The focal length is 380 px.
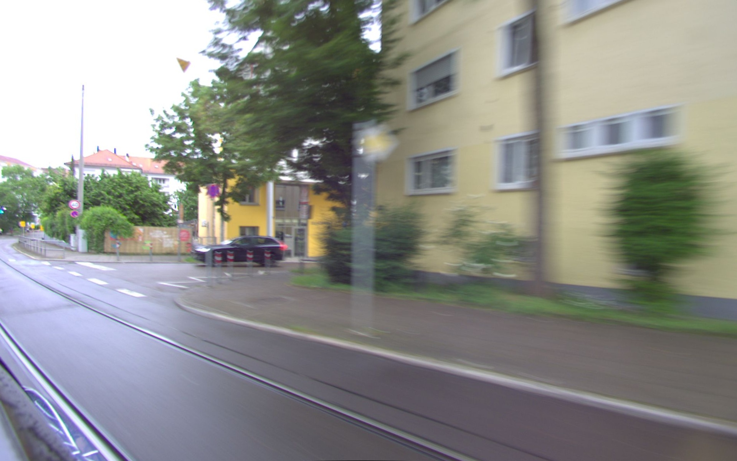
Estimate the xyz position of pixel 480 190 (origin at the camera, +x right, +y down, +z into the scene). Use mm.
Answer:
(3259, -1040, 10569)

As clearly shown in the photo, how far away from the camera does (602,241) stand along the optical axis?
7813mm

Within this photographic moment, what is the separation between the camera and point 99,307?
27.3 feet

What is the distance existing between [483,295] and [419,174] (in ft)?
22.0

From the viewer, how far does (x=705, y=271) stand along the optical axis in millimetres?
6407

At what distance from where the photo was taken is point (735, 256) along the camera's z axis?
6.05 m

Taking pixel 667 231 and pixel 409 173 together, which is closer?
pixel 667 231

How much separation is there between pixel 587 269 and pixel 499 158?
3.48 m

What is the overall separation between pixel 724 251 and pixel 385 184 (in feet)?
32.9

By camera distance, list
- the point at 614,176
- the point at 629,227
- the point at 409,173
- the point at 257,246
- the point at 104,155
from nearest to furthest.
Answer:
the point at 629,227 < the point at 614,176 < the point at 409,173 < the point at 257,246 < the point at 104,155

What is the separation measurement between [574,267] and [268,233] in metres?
22.7

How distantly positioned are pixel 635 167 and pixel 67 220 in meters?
33.5

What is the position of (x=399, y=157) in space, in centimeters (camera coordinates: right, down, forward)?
(131, -251, 1384)

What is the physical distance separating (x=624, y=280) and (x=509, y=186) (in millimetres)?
3428

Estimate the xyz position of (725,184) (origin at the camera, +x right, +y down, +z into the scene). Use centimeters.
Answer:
(580, -69, 613)

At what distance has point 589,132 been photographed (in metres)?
8.06

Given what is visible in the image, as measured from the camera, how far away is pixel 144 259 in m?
23.1

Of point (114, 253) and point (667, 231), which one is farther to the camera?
point (114, 253)

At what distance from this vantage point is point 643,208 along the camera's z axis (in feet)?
18.8

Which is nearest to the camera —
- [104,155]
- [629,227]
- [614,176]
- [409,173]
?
[629,227]

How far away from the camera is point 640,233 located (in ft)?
19.0

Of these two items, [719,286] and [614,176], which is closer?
[719,286]

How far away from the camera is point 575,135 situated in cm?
839
